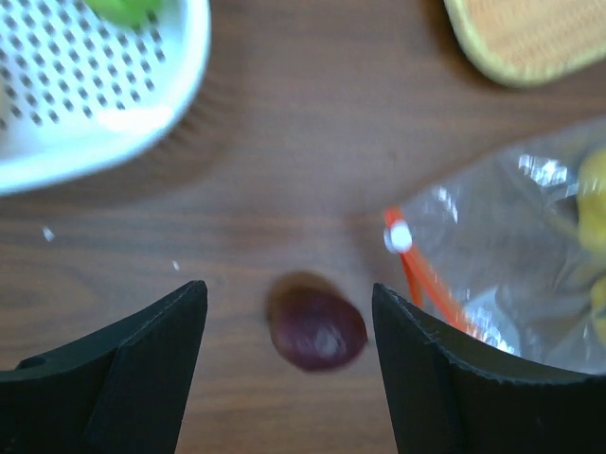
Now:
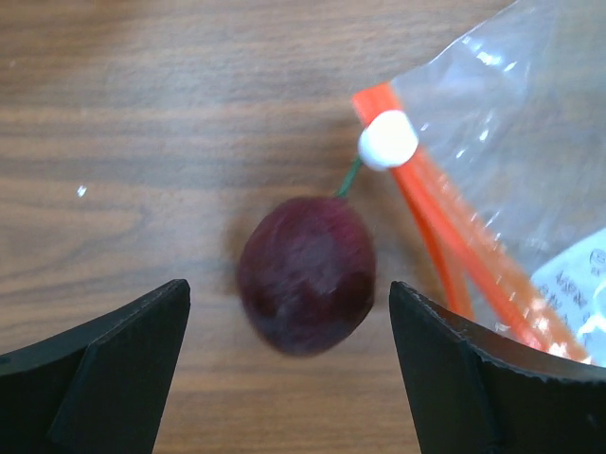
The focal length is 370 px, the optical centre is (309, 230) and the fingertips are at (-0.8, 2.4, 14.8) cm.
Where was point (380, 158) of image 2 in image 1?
[394, 246]
